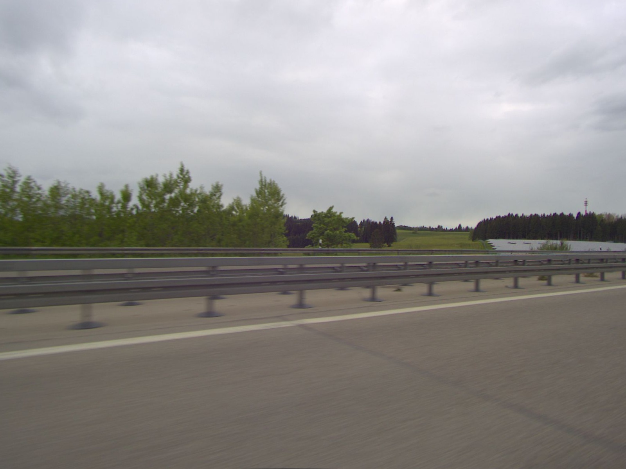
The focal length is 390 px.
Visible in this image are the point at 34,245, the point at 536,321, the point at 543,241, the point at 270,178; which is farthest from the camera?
the point at 543,241

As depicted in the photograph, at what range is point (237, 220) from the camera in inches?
1150

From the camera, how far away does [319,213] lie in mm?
38237

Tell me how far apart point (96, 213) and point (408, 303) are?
2145cm

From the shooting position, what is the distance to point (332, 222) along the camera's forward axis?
40322mm

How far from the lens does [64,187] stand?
77.4ft

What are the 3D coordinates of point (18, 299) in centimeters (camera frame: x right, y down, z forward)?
(-405, 86, 506)

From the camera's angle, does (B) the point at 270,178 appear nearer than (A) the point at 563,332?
No

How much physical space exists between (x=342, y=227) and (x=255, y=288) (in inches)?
1320

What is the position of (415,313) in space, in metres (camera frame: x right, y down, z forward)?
(1.97, 1.47, 7.56)

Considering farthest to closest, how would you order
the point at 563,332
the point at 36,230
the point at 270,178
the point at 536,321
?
1. the point at 270,178
2. the point at 36,230
3. the point at 536,321
4. the point at 563,332

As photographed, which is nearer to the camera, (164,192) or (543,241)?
(164,192)

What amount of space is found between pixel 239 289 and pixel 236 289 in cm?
5

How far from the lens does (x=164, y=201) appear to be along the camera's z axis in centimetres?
2554

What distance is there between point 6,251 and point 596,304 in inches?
860

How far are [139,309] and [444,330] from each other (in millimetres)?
5666

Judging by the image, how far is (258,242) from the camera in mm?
29629

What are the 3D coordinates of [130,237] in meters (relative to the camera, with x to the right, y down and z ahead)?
(-11.41, 0.19, 23.37)

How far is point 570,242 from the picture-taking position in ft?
178

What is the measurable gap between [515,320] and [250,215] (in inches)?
930

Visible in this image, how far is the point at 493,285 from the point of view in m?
13.2

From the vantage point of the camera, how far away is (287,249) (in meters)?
25.0

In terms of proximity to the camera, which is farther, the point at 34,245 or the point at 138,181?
the point at 138,181
